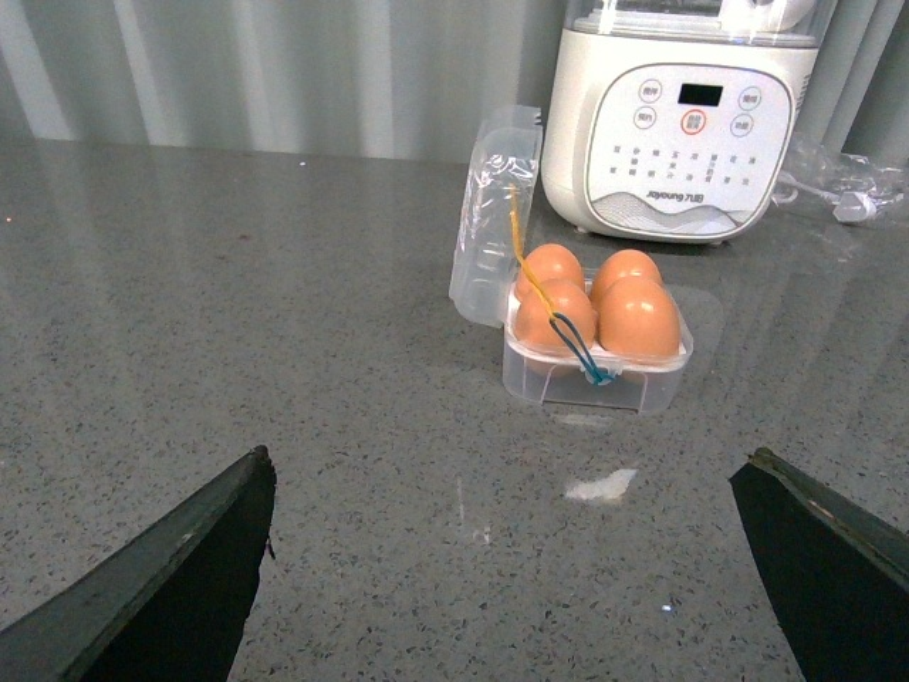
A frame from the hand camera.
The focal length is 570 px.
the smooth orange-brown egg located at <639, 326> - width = 4.0 cm
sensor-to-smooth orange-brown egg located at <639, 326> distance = 28.3 cm
